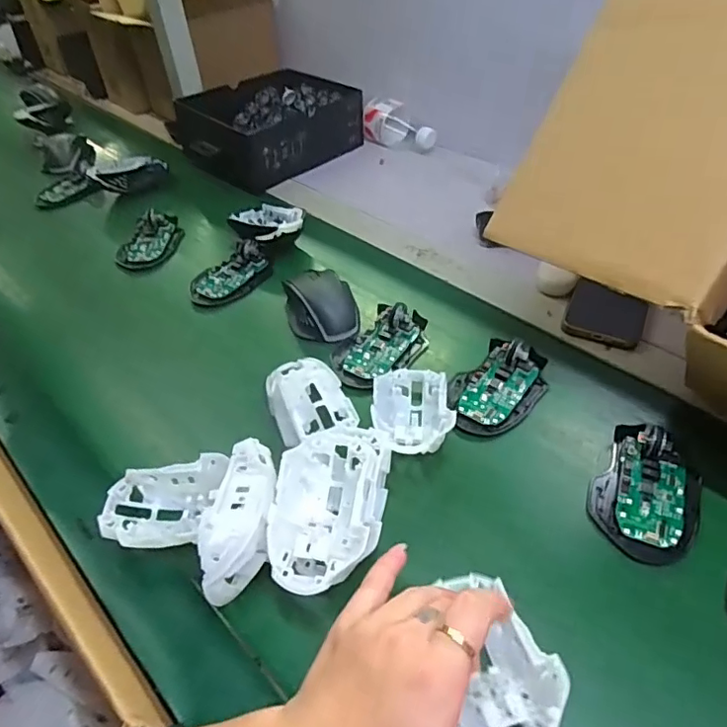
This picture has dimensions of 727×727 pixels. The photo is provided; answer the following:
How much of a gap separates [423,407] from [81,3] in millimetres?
928

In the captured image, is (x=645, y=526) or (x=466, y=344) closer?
(x=645, y=526)

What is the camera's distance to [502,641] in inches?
13.76

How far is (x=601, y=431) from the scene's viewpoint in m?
0.466

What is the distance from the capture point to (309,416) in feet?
1.536

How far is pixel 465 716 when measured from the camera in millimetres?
299

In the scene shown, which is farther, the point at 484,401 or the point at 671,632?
the point at 484,401

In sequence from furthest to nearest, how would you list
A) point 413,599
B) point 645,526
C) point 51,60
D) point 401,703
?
point 51,60 → point 645,526 → point 413,599 → point 401,703

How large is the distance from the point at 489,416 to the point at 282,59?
0.858m

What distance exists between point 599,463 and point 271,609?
0.900 ft

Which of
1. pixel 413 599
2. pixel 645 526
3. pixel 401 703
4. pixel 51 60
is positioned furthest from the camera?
pixel 51 60

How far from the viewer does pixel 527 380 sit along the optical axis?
0.508 metres

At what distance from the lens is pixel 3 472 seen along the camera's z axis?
45.0cm

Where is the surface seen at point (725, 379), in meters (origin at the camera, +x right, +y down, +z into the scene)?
(0.301, 0.014, 0.459)

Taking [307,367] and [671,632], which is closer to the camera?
[671,632]

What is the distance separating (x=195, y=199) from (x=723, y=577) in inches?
29.81

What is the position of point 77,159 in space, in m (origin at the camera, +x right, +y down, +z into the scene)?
(-0.456, -0.326, 0.881)

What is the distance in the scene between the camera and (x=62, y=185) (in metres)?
0.830

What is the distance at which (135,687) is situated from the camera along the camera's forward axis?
0.338m

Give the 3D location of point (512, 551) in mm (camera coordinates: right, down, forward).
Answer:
(112, 142, 416)

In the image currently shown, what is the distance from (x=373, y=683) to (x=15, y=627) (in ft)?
1.388

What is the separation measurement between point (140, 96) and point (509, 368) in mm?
890

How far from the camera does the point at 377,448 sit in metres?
0.409
